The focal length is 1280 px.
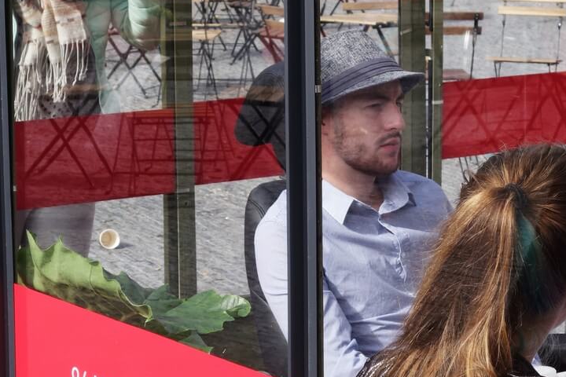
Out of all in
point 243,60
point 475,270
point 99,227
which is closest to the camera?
point 475,270

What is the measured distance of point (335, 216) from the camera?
2.48 m

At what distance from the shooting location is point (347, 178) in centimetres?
246

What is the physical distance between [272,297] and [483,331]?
585 millimetres

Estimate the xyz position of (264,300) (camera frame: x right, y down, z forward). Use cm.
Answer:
(-4, 23, 263)

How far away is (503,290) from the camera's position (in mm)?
2150

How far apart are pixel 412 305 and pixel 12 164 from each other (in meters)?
1.45

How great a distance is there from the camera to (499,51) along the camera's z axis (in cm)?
232

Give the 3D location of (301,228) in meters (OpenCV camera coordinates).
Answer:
(0.04, 0.08, 2.53)

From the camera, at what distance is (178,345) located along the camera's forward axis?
2.85m

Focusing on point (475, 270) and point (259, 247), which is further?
point (259, 247)

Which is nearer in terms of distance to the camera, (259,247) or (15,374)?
(259,247)

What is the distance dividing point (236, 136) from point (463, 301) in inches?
28.6

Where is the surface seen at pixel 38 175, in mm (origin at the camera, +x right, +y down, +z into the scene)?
(-631, -34, 3297)

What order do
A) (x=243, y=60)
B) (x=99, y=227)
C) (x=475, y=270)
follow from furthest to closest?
(x=99, y=227) → (x=243, y=60) → (x=475, y=270)

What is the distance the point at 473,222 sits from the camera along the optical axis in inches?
86.1

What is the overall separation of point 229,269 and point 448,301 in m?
0.66

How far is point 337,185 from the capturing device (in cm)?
248

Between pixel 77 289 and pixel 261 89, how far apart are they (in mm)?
842

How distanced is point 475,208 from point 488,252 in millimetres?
84

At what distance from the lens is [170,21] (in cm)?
282

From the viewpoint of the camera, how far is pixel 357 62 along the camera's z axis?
2.42 meters

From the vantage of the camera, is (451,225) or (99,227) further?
(99,227)
